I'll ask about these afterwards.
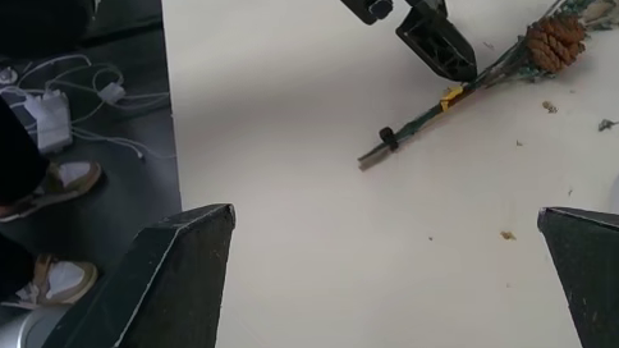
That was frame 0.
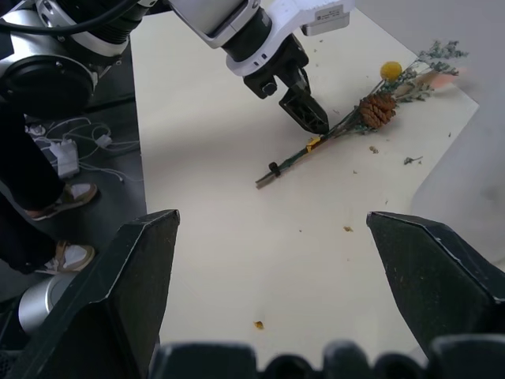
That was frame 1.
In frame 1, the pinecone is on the right.
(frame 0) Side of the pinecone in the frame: right.
